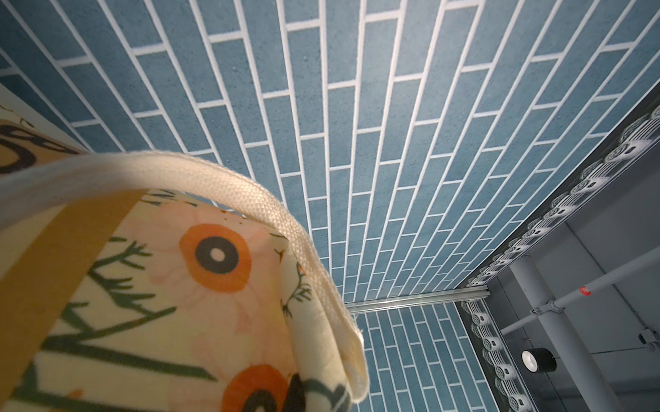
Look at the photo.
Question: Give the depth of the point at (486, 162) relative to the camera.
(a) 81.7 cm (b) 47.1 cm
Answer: (b)

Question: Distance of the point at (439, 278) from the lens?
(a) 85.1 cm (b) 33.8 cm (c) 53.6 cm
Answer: (a)

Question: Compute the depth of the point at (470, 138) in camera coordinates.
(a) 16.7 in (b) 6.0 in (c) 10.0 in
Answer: (a)

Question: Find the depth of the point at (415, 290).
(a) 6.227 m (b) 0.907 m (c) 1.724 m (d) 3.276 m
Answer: (b)

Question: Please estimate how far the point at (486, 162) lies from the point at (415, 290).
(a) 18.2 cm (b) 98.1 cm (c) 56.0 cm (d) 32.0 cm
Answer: (c)

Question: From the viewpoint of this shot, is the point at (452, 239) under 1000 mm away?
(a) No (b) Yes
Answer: (b)

